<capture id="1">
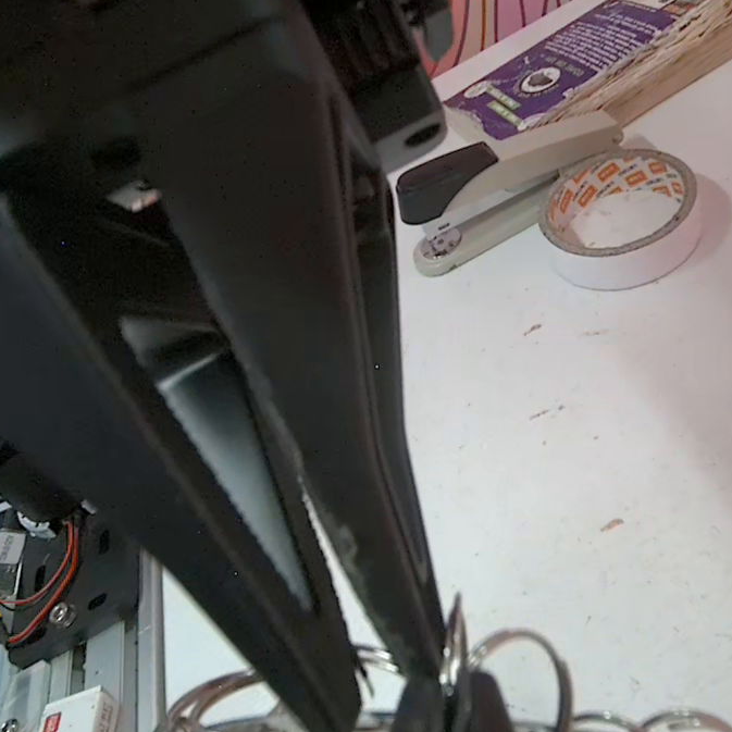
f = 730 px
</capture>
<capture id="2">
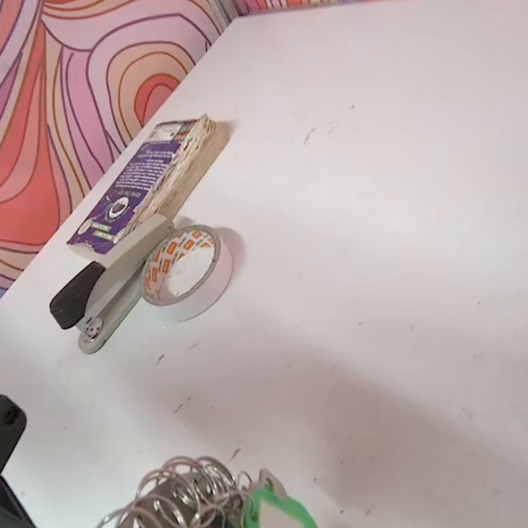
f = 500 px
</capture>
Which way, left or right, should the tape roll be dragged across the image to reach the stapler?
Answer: left
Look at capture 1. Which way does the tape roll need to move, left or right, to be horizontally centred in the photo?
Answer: left
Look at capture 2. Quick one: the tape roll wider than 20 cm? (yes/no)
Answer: no
